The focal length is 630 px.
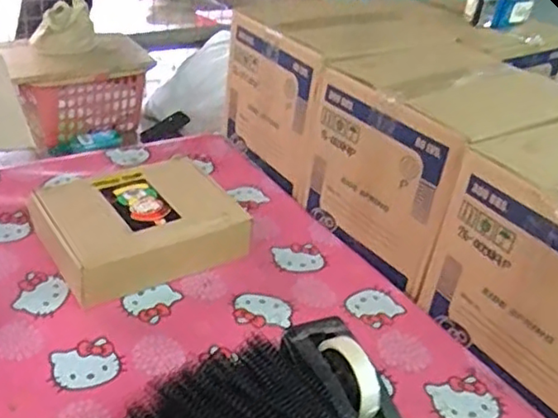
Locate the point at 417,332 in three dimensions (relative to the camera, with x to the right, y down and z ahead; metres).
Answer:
(0.184, 0.166, 0.863)

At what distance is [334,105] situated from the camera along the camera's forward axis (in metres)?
0.976

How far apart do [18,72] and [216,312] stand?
1.267 meters

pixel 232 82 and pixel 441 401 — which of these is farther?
pixel 232 82

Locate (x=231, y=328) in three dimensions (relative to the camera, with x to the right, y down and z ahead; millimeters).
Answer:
(-63, 158, 831)

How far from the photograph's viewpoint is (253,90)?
1163 millimetres

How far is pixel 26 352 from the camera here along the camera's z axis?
2.431 ft

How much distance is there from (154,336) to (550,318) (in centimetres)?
47.2

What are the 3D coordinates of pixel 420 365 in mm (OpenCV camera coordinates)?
(178, 198, 815)

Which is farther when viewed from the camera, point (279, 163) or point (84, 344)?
point (279, 163)

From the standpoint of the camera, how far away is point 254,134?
118.6 centimetres

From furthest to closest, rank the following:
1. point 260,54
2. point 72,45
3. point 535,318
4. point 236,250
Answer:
1. point 72,45
2. point 260,54
3. point 236,250
4. point 535,318

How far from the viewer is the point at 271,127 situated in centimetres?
114.3

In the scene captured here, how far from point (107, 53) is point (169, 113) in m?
0.289

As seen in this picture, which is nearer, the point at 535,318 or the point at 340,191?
the point at 535,318

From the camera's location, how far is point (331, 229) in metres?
1.056

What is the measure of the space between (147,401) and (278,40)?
2.161 feet

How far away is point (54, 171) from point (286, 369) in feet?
2.088

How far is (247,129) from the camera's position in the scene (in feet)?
3.923

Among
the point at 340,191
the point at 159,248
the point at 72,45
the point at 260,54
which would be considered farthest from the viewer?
the point at 72,45

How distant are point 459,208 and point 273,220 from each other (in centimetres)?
33.8

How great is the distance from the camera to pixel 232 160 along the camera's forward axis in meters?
1.203

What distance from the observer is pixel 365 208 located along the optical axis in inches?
38.63
